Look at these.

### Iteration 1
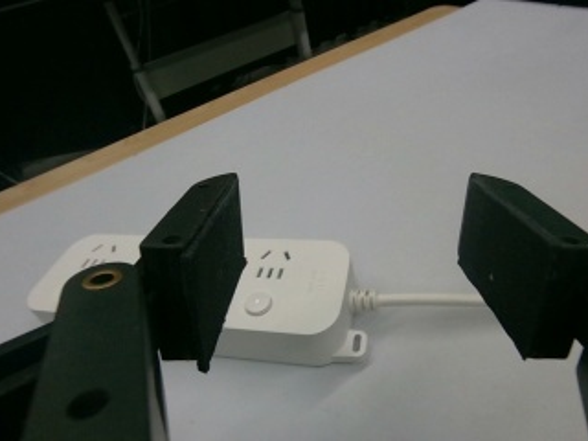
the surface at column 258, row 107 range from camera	49 centimeters.
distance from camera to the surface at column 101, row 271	8 centimeters.
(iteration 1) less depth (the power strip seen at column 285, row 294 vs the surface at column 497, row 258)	The surface at column 497, row 258.

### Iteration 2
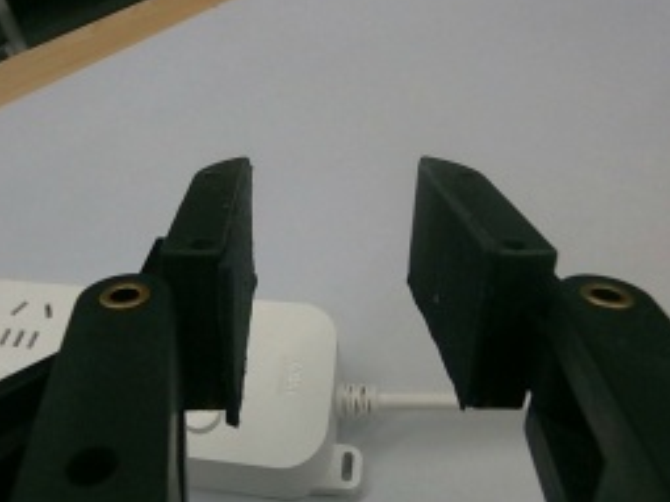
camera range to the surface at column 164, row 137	36 centimeters.
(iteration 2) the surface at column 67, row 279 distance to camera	29 centimeters.
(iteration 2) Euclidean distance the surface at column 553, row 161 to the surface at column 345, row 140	12 centimeters.
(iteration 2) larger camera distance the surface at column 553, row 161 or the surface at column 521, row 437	The surface at column 553, row 161.
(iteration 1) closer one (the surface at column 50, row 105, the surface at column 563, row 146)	The surface at column 563, row 146.
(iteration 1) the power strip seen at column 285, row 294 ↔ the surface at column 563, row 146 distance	27 centimeters.
